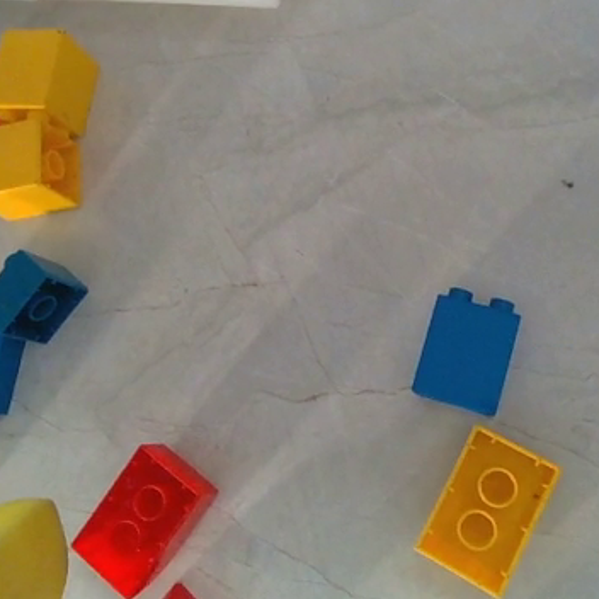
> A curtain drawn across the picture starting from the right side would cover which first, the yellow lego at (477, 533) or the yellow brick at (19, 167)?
the yellow lego
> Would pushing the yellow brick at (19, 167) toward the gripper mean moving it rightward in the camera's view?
yes
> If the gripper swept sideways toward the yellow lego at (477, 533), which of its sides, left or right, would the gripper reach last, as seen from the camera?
right
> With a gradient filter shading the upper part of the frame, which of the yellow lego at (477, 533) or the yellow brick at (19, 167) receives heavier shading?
the yellow brick
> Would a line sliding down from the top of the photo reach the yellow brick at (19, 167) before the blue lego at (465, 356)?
yes
